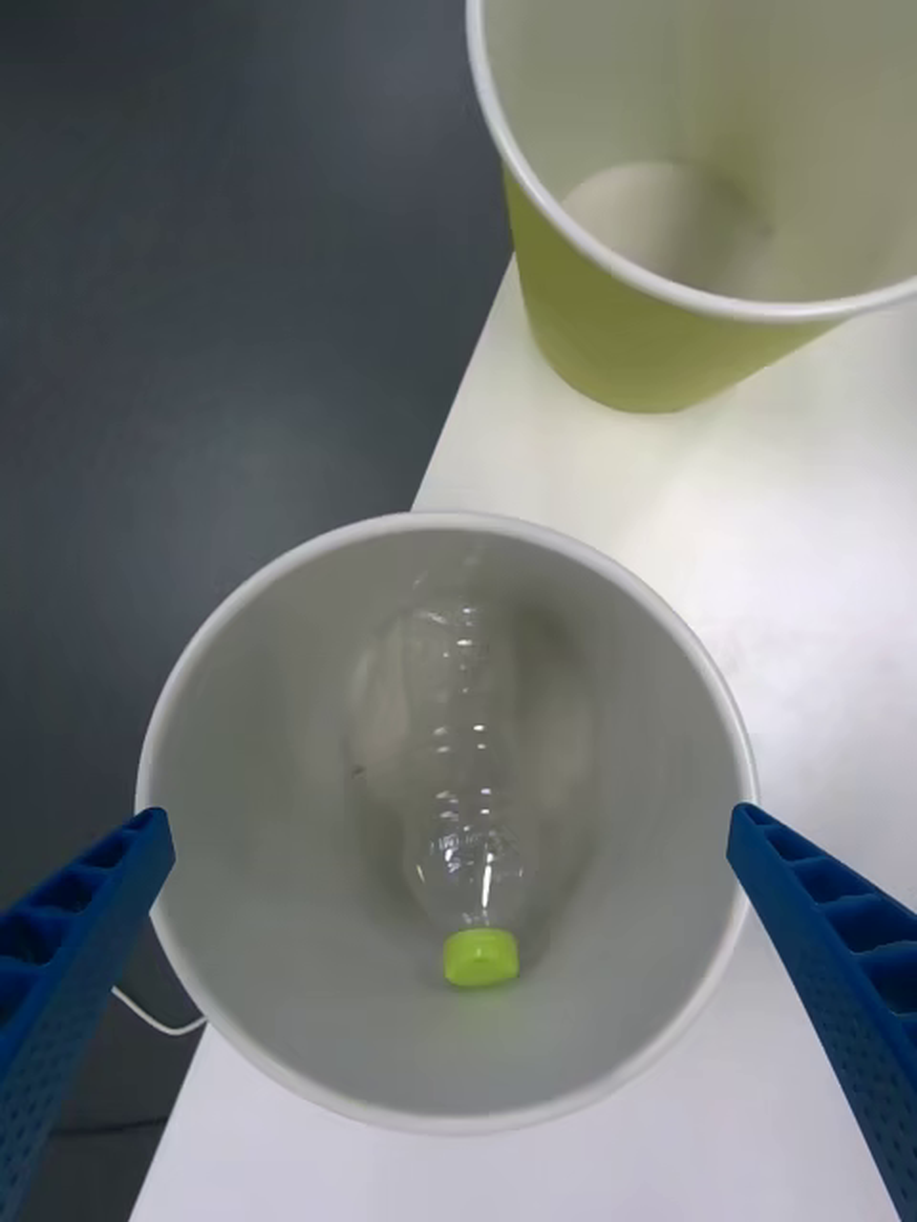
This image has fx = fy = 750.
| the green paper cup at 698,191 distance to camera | 465 mm. |
